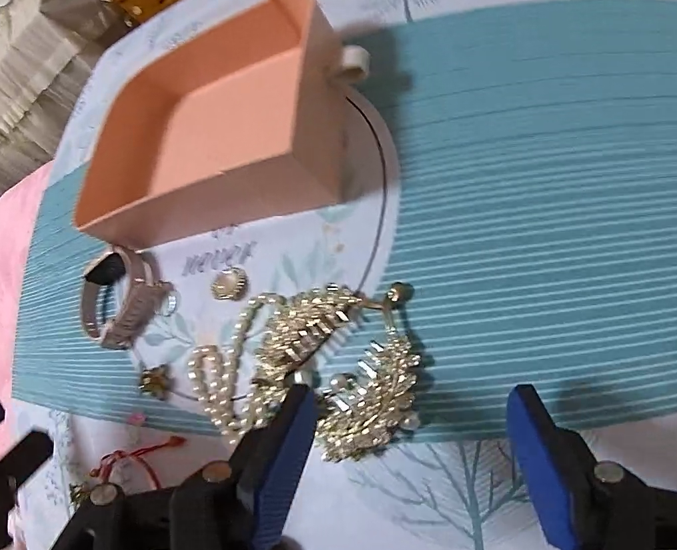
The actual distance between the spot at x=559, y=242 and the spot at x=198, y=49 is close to 25.5 centimetres.
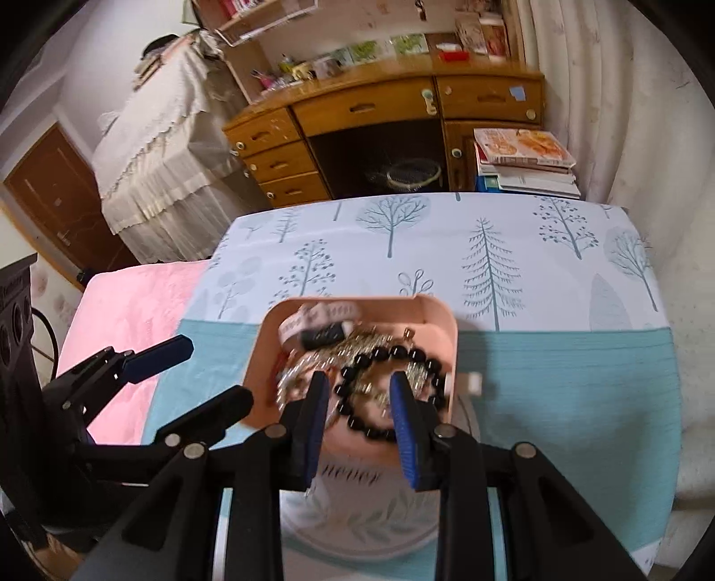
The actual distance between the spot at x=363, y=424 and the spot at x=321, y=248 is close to 22.7 centimetres.
